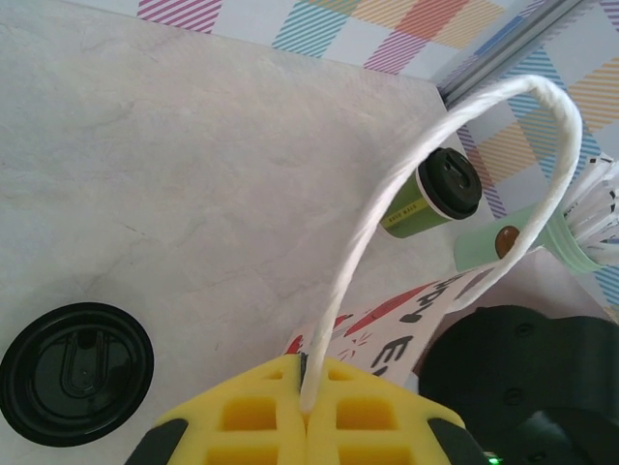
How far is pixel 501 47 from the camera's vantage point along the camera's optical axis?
0.674 meters

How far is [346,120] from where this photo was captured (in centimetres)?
55.3

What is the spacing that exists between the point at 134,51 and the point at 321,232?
28.5cm

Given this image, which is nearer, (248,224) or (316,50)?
(248,224)

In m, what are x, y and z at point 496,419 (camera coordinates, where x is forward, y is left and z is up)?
(0.121, -0.062, -0.060)

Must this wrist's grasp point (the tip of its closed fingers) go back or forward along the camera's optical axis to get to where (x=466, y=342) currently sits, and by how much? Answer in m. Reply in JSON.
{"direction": "forward", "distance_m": 0.060}

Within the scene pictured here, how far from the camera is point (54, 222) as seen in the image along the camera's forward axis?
307 millimetres

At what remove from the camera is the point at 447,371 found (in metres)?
0.149

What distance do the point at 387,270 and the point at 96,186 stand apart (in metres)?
0.336

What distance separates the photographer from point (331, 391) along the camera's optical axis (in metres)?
0.072

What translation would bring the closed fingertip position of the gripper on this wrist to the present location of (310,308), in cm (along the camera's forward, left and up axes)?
(30.9, -0.7, -4.4)

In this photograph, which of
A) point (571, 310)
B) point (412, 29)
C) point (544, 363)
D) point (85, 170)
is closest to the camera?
point (544, 363)

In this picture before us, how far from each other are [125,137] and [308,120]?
0.776 ft

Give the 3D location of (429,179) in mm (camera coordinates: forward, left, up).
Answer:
(409, -136, 58)

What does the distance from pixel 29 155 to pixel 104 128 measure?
6.9cm

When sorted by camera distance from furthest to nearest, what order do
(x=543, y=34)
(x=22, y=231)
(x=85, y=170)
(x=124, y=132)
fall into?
(x=543, y=34) → (x=124, y=132) → (x=85, y=170) → (x=22, y=231)

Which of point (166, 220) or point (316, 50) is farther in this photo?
point (316, 50)

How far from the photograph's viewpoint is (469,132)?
30.31 inches

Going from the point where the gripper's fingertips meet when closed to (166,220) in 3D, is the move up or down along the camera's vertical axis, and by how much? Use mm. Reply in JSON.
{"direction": "up", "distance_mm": 48}

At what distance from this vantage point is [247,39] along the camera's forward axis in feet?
1.642

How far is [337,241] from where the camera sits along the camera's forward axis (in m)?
0.457

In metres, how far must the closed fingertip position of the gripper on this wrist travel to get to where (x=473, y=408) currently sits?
0.073

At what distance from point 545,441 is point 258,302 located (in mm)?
283

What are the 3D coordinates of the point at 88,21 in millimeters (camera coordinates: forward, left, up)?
(393, 225, 221)

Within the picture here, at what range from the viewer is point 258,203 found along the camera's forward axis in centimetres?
41.8

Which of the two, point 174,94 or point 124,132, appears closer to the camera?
point 124,132

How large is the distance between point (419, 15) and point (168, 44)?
1.190 ft
